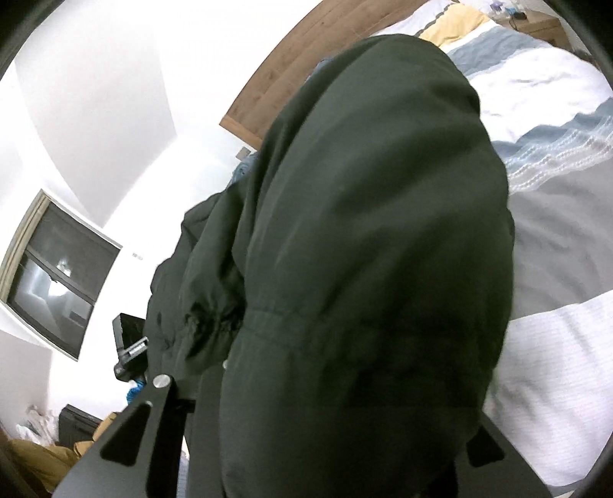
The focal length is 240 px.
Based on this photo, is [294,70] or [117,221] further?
[117,221]

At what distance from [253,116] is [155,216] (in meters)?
1.063

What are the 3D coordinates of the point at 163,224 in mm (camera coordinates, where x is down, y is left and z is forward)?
(-262, 1095, 1599)

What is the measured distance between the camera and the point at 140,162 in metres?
1.484

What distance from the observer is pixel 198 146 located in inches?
73.08

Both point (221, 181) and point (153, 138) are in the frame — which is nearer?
point (153, 138)

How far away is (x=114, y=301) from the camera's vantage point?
123.9cm

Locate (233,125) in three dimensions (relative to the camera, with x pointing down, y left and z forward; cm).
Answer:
(-103.0, 54.6, 156.5)

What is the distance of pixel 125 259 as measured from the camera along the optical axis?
4.428 ft

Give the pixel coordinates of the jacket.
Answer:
(364, 230)

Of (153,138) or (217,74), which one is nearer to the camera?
(217,74)

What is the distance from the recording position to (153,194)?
5.157 ft

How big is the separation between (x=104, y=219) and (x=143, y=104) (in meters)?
0.942

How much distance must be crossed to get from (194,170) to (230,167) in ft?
1.185

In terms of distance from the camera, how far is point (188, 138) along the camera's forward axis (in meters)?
1.780

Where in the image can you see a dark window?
(58,276)

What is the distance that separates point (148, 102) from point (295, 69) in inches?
47.10

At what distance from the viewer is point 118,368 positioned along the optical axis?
10.50 inches

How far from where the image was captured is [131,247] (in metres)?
1.393
